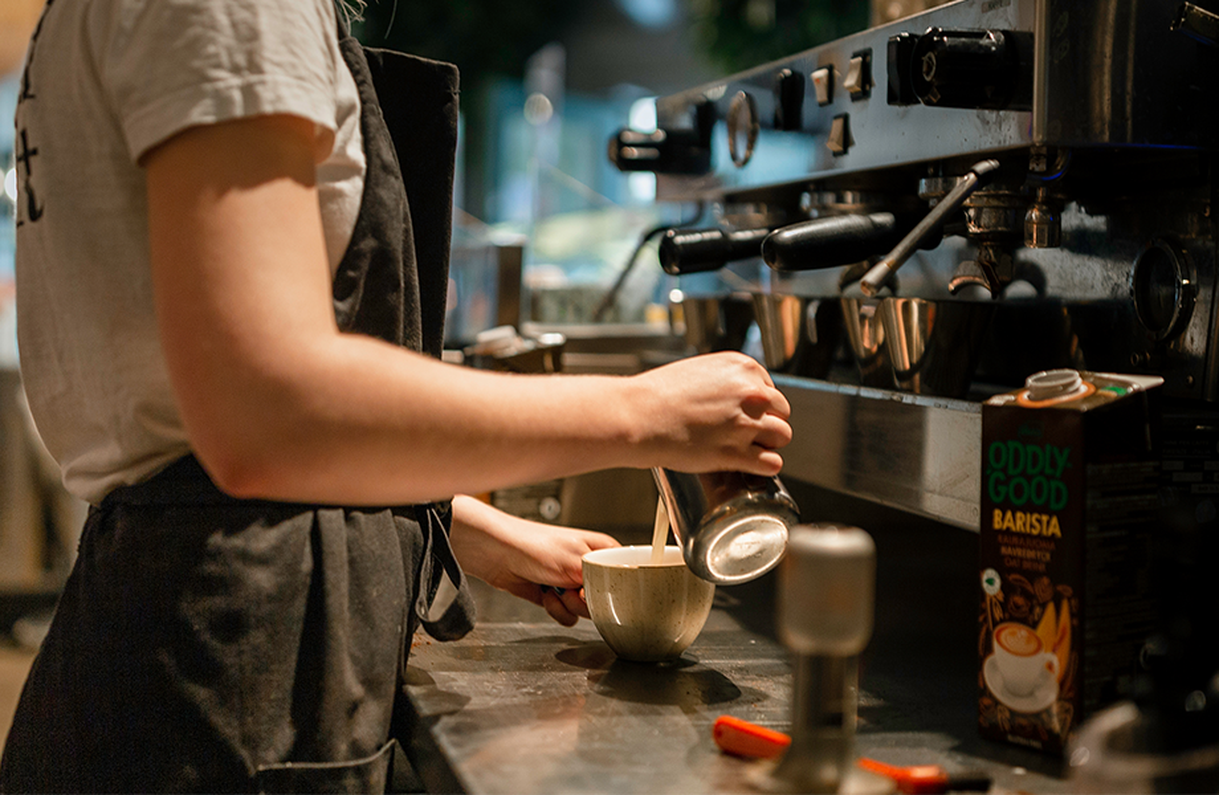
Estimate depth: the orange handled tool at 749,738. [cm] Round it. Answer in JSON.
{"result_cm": 100}
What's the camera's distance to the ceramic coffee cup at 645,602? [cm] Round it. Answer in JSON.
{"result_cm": 119}
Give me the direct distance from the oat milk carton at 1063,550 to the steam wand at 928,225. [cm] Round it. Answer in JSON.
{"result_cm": 28}
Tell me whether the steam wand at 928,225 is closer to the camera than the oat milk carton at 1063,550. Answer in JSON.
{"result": false}
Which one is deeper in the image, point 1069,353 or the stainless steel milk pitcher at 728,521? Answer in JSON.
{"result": "point 1069,353"}
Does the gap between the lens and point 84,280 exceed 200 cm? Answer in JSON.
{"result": false}
